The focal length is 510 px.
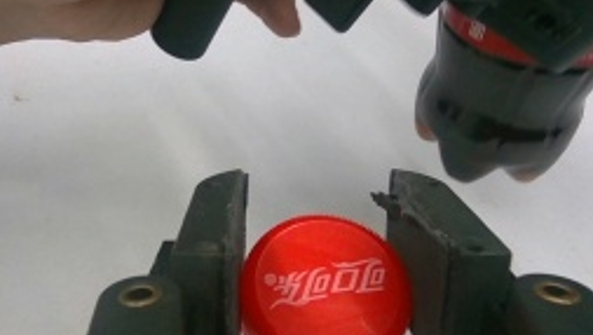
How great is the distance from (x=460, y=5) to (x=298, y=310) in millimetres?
99

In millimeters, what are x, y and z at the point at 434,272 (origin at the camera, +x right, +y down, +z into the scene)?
(22, 17, 83)

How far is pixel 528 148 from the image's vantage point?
0.643 feet

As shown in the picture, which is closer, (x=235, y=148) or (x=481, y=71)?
(x=481, y=71)

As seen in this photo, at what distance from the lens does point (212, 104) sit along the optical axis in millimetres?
312

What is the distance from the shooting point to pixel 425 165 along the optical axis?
287 millimetres

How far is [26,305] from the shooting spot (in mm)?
230

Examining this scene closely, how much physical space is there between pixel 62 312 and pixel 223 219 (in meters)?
0.18

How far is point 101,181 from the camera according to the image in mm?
275

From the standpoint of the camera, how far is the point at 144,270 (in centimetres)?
24.3

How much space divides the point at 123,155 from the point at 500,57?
0.20 metres

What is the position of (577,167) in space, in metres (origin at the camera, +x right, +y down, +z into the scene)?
(0.154, 0.000, 0.287)

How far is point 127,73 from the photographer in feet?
1.07

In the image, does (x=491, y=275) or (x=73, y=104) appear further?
(x=73, y=104)

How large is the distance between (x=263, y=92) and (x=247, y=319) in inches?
9.65

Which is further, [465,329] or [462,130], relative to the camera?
[462,130]

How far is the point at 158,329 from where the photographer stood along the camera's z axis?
0.06 metres
